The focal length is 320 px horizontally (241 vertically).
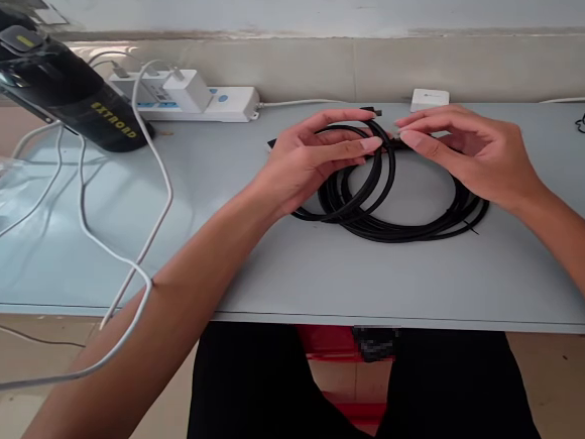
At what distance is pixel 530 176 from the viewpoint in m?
0.239

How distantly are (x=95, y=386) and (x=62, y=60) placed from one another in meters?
0.397

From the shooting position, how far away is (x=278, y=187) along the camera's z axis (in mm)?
292

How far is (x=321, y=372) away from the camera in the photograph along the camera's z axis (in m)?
0.982

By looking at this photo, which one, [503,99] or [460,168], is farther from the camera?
[503,99]

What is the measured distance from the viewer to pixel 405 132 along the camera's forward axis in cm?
25.9

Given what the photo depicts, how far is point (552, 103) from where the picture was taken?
0.376 metres

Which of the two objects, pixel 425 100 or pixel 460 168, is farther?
pixel 425 100

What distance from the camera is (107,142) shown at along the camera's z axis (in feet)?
1.584

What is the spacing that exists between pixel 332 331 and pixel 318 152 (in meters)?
0.449

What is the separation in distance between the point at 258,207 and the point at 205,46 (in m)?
0.326

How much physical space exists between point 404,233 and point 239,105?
1.095 feet

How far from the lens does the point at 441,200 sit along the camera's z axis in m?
0.336

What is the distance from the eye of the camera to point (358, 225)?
0.353m

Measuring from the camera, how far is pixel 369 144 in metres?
0.280

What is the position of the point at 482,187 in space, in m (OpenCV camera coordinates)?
(0.158, -0.034, 0.243)

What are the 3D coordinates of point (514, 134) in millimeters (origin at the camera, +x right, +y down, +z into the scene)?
(183, -91, 225)

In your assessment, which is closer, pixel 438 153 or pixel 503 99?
pixel 438 153

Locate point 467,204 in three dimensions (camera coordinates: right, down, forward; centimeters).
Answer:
(19.1, -2.0, 32.5)

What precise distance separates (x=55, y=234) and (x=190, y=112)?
0.261 meters

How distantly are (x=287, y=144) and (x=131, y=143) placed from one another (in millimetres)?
289
